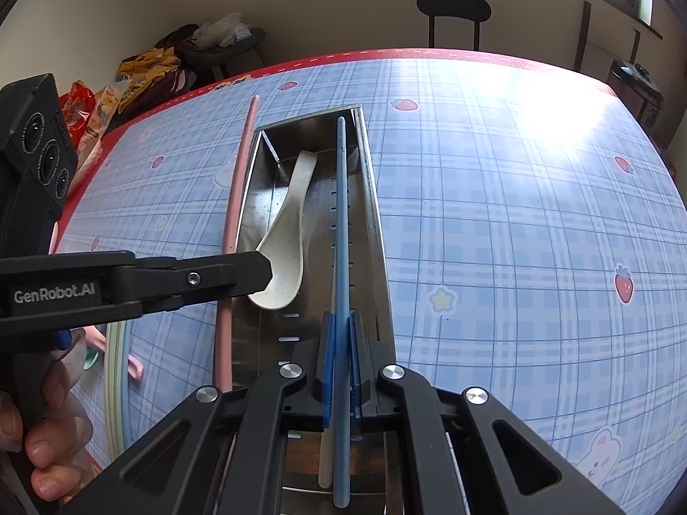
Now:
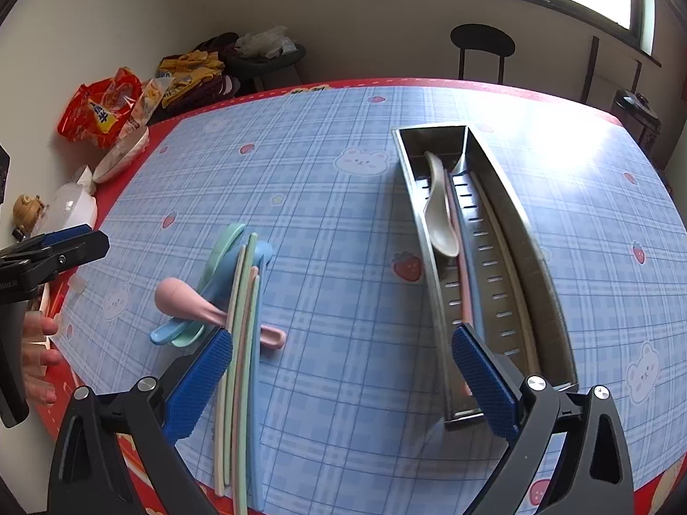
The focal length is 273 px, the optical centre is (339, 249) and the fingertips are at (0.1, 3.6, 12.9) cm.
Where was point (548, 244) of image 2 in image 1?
[455, 281]
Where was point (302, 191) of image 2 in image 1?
[180, 212]
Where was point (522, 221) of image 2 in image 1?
[376, 249]
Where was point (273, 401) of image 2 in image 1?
[140, 425]
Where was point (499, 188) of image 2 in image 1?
[367, 200]
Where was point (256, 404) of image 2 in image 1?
[128, 425]
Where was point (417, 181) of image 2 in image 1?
[276, 194]
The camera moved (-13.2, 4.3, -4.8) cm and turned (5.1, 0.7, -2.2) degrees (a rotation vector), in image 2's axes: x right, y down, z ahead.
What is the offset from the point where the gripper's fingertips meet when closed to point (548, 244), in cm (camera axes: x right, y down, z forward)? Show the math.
Same point in image 1: (455, 281)
Lens distortion: too large to triangulate
Depth: about 20.9 cm
Right of the camera: about 20.4 cm
Down from the camera: about -0.5 cm
From the fingertips = (right, down, depth) - fingertips = (20.4, -0.5, 20.9) - (0.1, 3.6, 12.9) = (20.3, -4.1, 8.0) cm
Between the fingers? no
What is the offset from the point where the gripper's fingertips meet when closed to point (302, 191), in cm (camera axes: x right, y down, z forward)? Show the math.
Same point in image 1: (180, 212)
Lens distortion: too large to triangulate
Depth: about 30.7 cm
Right of the camera: about -4.3 cm
Down from the camera: about -6.7 cm
From the fingertips = (right, down, depth) - fingertips = (-4.3, -6.7, 30.7) - (0.1, 3.6, 12.9) = (-4.4, -10.3, 17.8) cm
Between the fingers? no
